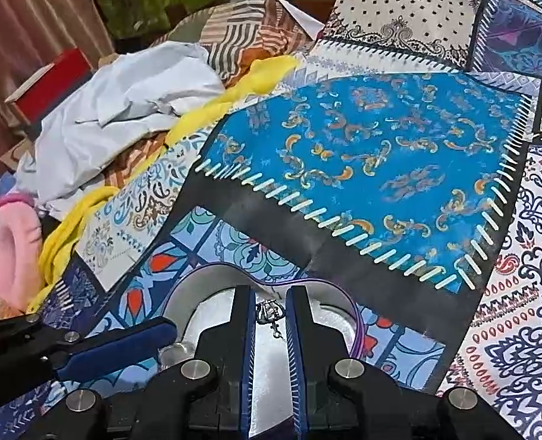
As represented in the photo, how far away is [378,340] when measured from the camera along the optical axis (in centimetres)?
18.1

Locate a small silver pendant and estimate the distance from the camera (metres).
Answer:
(269, 313), 0.178 metres

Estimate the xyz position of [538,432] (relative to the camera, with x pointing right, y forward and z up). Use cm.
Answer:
(10.4, 9.6, -8.3)

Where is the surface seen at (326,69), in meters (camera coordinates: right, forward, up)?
(0.078, 0.475, 0.208)

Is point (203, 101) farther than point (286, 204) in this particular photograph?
Yes

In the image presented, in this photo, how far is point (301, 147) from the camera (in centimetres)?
25.5

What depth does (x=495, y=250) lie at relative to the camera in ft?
0.619

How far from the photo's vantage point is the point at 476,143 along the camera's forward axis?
0.787 ft

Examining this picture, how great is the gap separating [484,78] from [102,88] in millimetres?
720

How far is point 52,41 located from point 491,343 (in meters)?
1.848

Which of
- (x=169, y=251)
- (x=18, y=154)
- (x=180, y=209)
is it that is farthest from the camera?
(x=18, y=154)

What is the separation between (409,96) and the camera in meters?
0.295

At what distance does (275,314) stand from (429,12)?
45.6 cm

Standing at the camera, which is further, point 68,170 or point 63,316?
point 68,170

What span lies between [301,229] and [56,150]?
0.624 metres

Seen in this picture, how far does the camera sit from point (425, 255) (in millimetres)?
201

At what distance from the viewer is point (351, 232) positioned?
0.727 feet

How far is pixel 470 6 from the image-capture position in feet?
1.342
